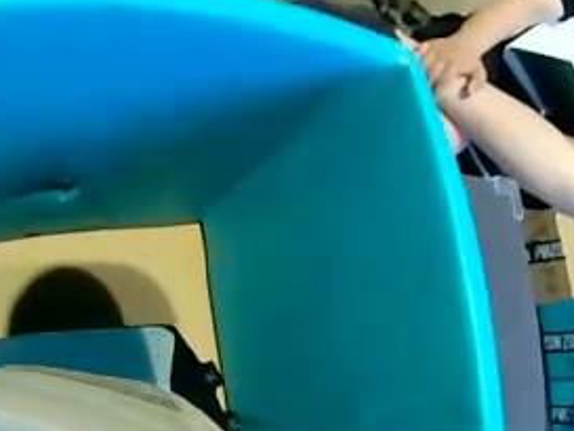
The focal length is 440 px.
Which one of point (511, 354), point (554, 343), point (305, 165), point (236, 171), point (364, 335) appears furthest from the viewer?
point (554, 343)

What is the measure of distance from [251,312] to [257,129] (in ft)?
0.237

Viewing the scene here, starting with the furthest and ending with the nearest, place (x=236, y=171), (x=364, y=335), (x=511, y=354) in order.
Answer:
(x=511, y=354) > (x=236, y=171) > (x=364, y=335)

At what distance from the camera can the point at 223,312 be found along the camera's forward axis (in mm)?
184

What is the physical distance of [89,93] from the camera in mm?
90

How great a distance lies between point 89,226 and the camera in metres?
0.172

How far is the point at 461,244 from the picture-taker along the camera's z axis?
0.091m

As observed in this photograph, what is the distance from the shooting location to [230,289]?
179mm

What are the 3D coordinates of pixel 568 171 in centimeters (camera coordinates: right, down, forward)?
(46.0, -10.4, 63.1)

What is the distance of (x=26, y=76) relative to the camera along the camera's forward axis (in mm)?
76

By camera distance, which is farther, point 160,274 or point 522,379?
point 522,379

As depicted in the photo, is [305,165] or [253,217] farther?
[253,217]

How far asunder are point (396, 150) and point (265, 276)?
0.233 ft

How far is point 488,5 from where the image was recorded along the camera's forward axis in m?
0.781

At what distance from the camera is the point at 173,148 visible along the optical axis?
0.127 m

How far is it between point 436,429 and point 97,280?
14.4 centimetres

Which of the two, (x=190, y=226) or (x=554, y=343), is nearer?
(x=190, y=226)

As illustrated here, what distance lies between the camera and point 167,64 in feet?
0.289

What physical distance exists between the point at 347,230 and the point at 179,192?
2.84 inches

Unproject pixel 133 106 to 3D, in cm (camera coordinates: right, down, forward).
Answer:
(-3.6, -2.8, 10.0)

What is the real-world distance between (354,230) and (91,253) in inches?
4.59

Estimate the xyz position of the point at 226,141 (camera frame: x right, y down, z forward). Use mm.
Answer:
(-18, -22, 131)

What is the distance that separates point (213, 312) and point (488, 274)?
248 mm
